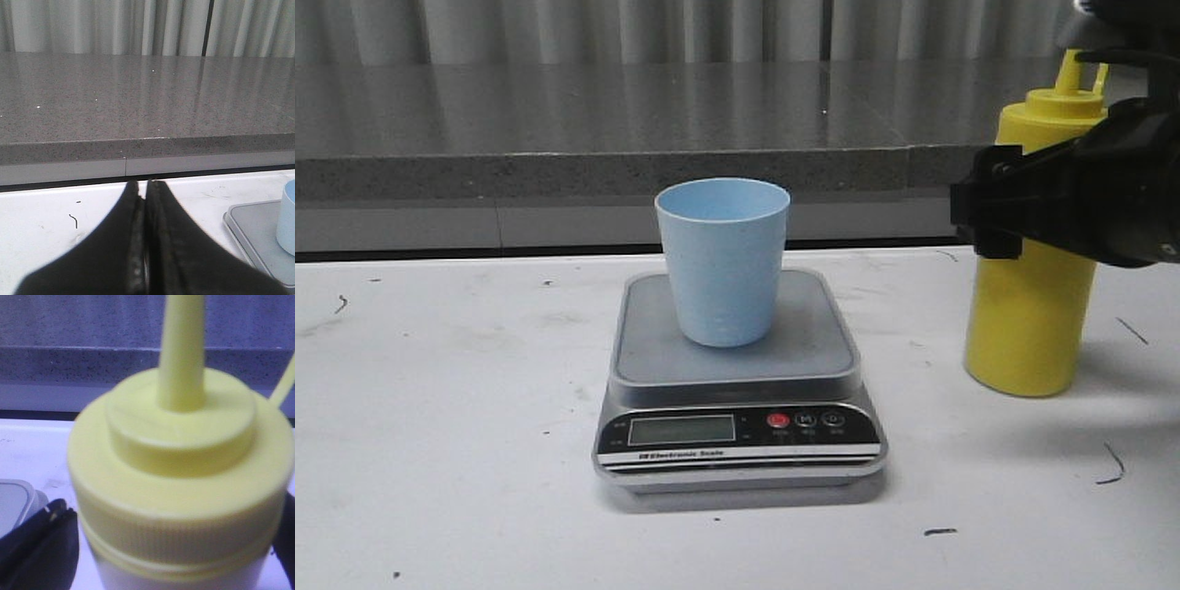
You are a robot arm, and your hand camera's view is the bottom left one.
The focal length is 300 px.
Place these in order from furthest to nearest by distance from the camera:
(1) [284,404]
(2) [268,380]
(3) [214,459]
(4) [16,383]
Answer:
(4) [16,383] → (1) [284,404] → (2) [268,380] → (3) [214,459]

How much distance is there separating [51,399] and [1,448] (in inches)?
2.96

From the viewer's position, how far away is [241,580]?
0.256ft

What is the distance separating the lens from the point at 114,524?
6.6 cm

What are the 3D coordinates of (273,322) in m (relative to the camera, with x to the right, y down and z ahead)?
(0.143, -0.136, 0.334)

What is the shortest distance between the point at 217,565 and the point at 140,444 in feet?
0.107

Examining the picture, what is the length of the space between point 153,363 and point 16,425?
0.187m

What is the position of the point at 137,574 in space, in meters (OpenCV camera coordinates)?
(-0.002, 0.031, 0.072)

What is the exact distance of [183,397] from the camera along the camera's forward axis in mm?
68

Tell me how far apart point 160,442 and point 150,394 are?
19 mm

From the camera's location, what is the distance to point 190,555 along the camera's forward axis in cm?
6.5

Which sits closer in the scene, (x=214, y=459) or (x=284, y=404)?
(x=214, y=459)

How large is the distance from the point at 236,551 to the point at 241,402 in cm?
3.4

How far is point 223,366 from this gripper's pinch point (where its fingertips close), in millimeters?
216

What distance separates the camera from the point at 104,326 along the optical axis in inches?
13.77

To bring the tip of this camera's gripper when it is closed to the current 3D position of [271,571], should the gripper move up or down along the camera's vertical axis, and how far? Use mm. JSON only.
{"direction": "down", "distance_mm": 63}

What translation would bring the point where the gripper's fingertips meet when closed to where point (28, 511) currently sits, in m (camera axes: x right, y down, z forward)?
(-0.095, 0.020, 0.108)

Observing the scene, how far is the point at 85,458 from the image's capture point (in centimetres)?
7.3

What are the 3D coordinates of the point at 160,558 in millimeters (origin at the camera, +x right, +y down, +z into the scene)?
(3, 25, 67)

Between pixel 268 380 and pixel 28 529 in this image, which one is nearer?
pixel 28 529

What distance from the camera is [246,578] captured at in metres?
0.079

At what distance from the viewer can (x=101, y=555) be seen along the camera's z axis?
7.9 centimetres

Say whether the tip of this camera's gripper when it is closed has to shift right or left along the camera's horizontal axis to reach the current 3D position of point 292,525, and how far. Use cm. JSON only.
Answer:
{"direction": "right", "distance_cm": 3.6}

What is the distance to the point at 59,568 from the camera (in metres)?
0.105

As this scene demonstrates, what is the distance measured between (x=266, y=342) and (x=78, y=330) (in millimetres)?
202

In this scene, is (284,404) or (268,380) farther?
(284,404)

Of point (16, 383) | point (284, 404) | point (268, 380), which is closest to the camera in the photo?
point (268, 380)
